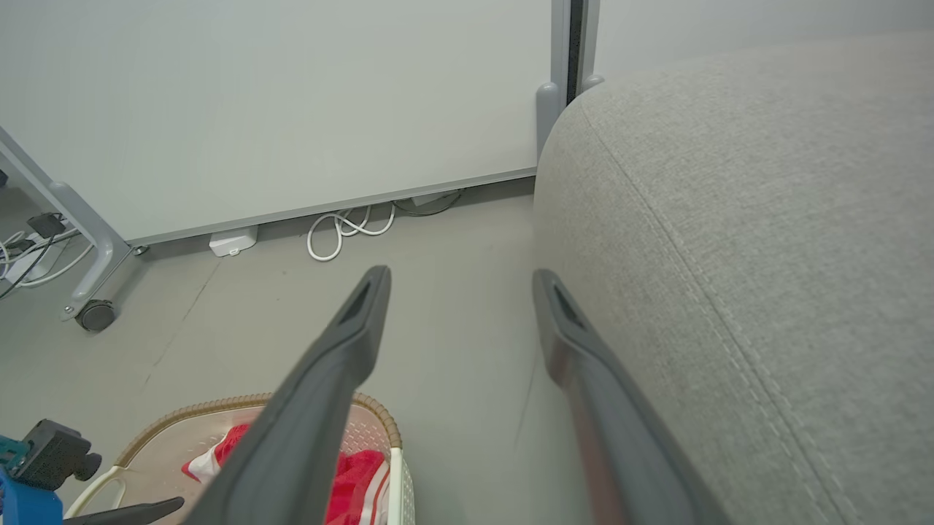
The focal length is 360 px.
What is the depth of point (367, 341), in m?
0.083
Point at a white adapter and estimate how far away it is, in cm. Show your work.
Position in the image: (233, 240)
Edge pixels: (210, 246), (256, 238)
Size in the image = √((256 − 210)² + (246 − 238)²) = 47 px
True size ≈ 10.0 cm
Distance = focal length × true size ÷ size in the image = 360 × 10.0 ÷ 47 = 76.6 cm
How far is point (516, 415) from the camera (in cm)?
47.0
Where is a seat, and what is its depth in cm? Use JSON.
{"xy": [767, 256], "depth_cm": 15.8}
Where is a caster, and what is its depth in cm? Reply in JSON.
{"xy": [95, 315], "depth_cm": 67.7}
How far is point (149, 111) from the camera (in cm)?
58.6
